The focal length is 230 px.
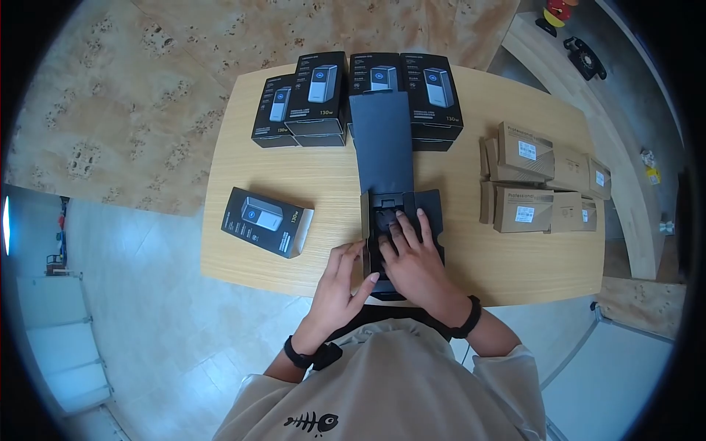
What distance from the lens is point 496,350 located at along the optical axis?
0.925 feet

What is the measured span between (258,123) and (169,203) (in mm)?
1081

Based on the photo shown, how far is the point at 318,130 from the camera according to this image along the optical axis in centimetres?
41.6

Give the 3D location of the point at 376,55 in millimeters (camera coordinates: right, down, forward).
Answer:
(58, -339, 358)

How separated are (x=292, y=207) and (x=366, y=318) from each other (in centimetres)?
29.7

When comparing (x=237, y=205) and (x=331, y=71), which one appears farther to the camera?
(x=237, y=205)

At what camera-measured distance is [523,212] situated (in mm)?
343

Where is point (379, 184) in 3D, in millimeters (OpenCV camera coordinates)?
(56, -71, 397)

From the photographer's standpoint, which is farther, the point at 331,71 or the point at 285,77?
the point at 285,77

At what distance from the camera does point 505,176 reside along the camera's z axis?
0.36 m

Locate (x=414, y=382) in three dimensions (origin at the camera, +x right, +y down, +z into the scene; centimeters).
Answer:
(10.0, 23.8, 26.9)

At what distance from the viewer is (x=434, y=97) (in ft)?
1.10

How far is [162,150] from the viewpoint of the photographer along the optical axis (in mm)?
768

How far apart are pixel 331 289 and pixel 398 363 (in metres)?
0.17

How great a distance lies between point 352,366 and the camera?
0.34 m

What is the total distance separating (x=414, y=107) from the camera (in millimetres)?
338

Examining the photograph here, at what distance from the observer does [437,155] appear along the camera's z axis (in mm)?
467

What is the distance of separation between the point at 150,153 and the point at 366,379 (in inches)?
46.94

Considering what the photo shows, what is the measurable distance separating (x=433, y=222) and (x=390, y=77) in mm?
280

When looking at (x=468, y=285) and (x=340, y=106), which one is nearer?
(x=340, y=106)

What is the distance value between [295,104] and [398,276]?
0.36 meters
